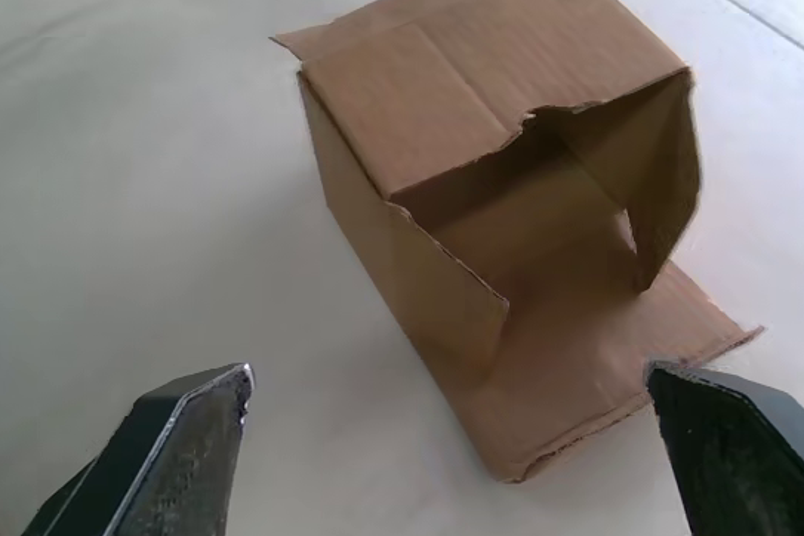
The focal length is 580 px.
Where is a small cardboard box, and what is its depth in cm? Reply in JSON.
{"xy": [504, 141], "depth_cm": 17.9}
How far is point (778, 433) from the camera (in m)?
0.067
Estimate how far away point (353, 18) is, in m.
0.214
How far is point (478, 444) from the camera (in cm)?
19.6
